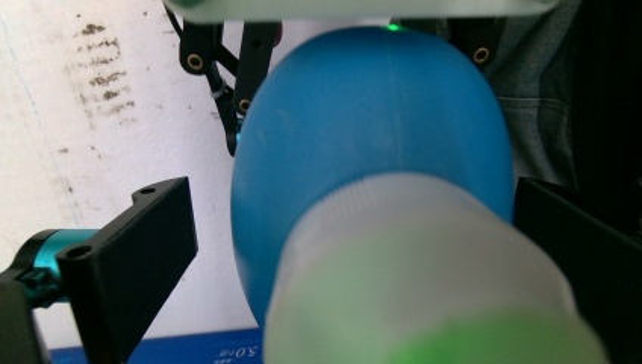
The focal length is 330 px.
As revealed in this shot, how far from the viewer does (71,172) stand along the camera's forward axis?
0.260 m

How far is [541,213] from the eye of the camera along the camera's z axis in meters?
0.086

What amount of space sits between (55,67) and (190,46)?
0.187 m

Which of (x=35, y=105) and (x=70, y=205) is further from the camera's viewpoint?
(x=70, y=205)

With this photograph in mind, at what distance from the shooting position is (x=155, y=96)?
0.802 ft

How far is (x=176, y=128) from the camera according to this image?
0.822 ft

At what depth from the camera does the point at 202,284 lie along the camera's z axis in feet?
0.935

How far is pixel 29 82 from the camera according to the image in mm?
243

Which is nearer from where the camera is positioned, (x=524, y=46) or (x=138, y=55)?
(x=138, y=55)

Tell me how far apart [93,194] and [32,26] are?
12.7 centimetres

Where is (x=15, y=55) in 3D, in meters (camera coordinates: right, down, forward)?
(-0.222, -0.092, 0.238)

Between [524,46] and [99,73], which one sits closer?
[99,73]

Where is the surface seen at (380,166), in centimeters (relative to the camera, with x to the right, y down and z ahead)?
(1.2, -0.3, 6.7)

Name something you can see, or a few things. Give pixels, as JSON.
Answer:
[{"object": "pale translucent cap", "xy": [423, 273]}, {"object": "bottle", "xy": [364, 129]}]

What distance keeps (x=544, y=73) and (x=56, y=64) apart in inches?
16.91

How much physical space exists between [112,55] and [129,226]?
0.225 meters

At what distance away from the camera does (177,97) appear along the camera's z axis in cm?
24.5

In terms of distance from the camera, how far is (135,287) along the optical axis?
0.072 m
